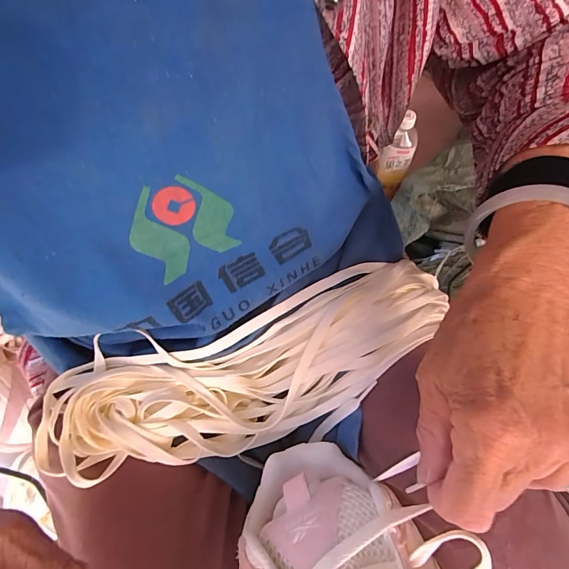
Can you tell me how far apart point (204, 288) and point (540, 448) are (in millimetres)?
199

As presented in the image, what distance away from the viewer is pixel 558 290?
0.568ft

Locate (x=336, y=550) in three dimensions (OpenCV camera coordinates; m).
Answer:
(0.026, 0.133, 0.187)

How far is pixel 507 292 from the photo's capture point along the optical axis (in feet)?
0.579

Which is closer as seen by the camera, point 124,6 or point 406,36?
point 124,6

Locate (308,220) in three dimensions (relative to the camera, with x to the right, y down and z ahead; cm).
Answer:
(1.7, -4.5, 26.2)

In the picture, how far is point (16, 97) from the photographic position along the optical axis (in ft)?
0.527

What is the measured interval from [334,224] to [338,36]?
11.6 cm

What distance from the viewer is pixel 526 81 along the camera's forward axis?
0.225 metres

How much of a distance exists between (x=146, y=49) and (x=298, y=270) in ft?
0.528

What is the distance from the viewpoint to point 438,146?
0.835 metres

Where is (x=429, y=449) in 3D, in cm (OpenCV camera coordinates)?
(7.4, 8.4, 19.0)

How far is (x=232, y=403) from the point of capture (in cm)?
28.3

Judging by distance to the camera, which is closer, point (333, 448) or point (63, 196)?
point (63, 196)

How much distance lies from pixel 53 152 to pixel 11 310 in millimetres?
111

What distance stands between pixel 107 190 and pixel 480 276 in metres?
0.204

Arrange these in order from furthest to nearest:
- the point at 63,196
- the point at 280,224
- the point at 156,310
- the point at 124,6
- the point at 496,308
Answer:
the point at 280,224 → the point at 156,310 → the point at 63,196 → the point at 496,308 → the point at 124,6

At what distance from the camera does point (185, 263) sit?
0.247m

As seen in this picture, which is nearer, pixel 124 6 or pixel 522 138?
pixel 124 6

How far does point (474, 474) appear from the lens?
157 millimetres

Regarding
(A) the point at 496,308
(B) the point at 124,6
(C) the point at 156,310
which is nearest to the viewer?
(B) the point at 124,6

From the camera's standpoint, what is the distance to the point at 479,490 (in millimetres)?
156

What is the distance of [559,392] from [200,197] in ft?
0.679
